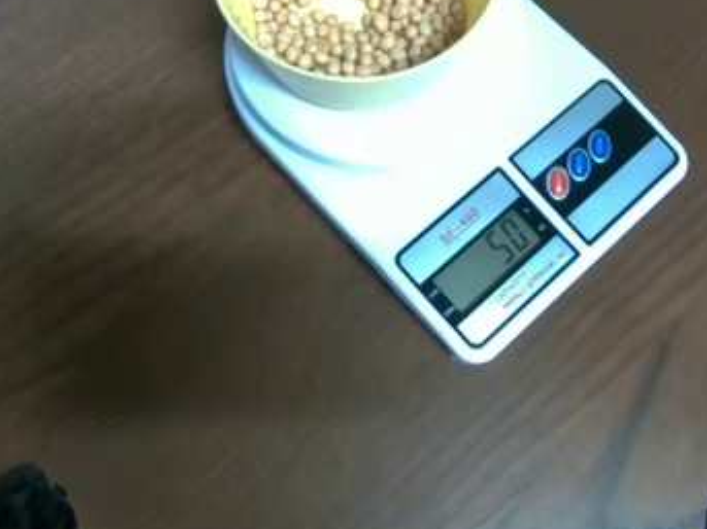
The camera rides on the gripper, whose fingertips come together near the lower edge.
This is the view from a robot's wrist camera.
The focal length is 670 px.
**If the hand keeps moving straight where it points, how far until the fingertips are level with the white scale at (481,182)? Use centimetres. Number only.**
22.5

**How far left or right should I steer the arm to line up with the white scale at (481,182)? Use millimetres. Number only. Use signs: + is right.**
41

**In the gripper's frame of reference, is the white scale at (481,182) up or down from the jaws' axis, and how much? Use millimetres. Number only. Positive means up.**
-26

